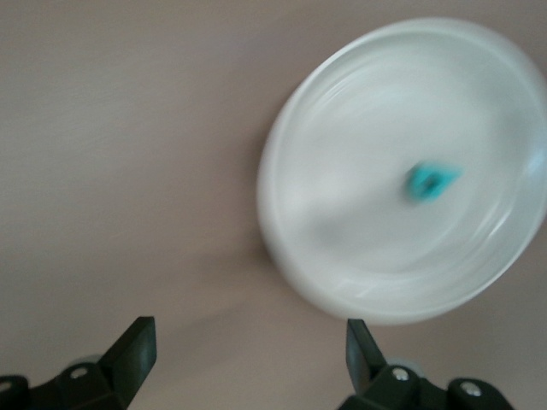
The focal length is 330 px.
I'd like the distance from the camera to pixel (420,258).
Roughly 25.3 cm
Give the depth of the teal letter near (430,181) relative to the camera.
Roughly 23.6 cm
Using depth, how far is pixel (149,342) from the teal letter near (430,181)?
Roughly 20.5 cm
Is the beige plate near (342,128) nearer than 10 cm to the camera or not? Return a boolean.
False
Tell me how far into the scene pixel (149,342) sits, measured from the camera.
Roughly 14.2 cm
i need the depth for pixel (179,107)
Roughly 21.7 cm
